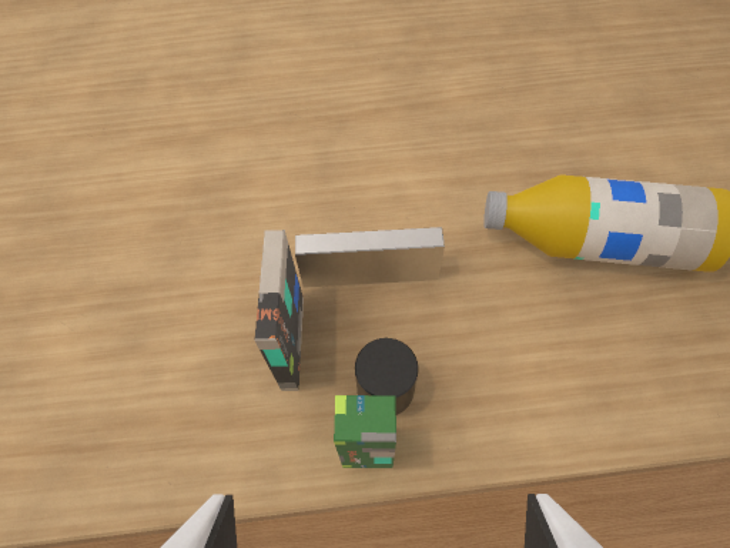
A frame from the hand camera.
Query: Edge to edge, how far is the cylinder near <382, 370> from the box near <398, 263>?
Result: around 7 cm
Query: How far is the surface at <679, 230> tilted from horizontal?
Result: around 39°
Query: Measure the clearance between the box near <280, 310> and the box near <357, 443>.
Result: around 4 cm
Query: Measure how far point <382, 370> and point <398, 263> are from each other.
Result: around 9 cm
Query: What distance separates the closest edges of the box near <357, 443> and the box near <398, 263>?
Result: around 12 cm
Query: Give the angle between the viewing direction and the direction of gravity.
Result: around 28°
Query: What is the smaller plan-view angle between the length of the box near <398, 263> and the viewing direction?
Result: around 89°
